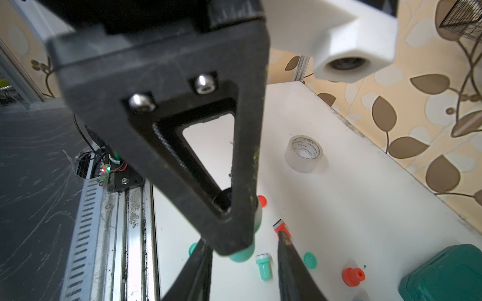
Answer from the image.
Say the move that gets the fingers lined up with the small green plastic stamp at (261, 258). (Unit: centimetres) right: 3.0 cm, down: 22.1 cm
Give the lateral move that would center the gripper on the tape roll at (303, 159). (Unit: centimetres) right: 15.5 cm
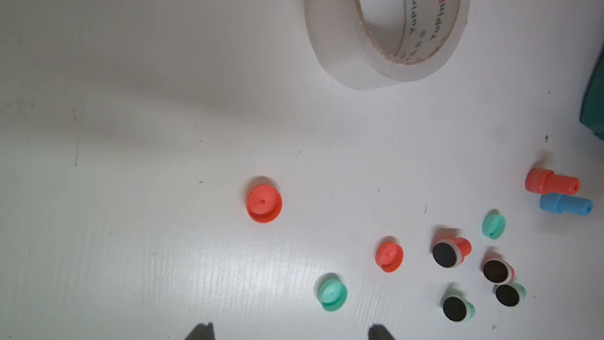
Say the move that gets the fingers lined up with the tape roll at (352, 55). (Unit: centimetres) right: 3.7 cm, up: 8.6 cm
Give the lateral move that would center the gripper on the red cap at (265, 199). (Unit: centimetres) left: 1.9 cm
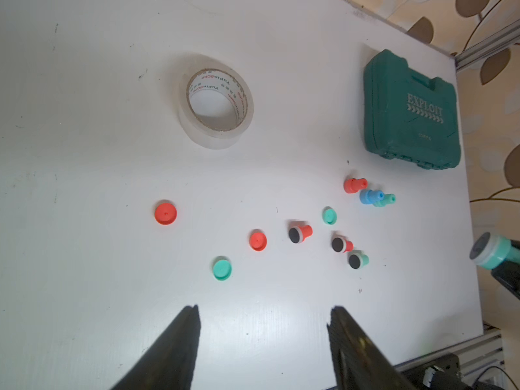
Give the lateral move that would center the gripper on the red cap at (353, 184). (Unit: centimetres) right: 16.1 cm
